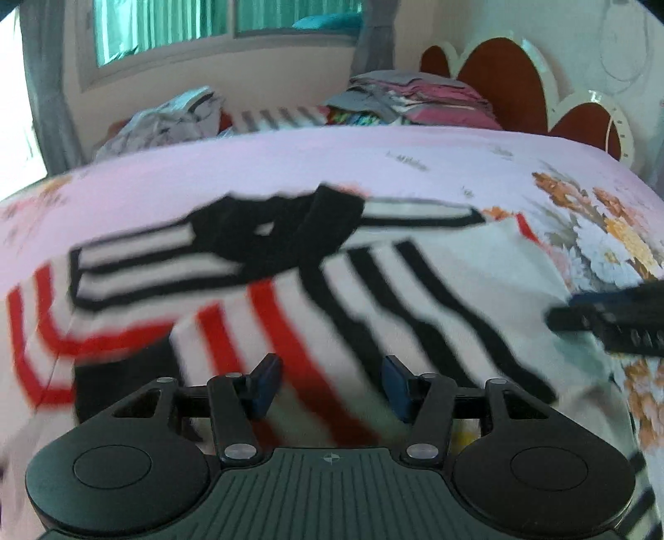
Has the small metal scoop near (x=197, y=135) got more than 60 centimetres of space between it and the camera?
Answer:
Can't see any small metal scoop
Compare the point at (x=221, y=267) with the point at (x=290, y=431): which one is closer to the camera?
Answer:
The point at (x=290, y=431)
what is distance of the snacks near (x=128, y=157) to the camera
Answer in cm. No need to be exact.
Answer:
Not visible
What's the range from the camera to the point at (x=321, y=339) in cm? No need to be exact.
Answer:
17 centimetres
